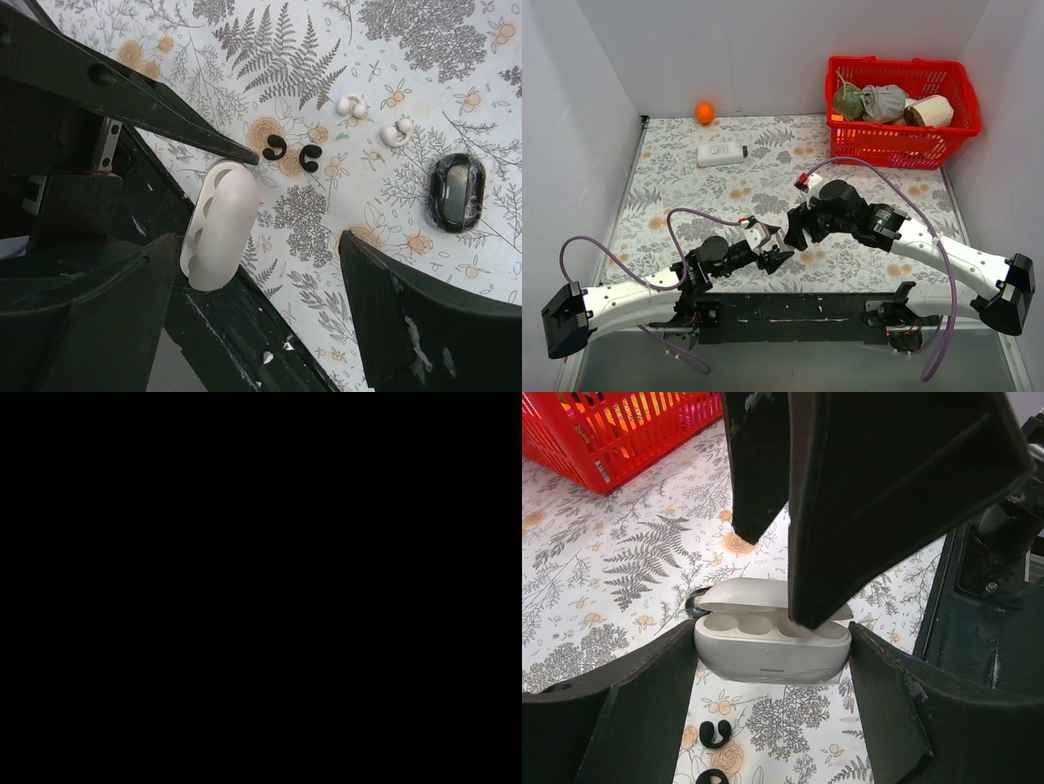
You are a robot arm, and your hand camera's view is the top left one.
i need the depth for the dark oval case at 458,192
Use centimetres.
Maybe 25.7 centimetres.
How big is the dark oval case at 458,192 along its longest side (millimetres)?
Around 66 millimetres long.
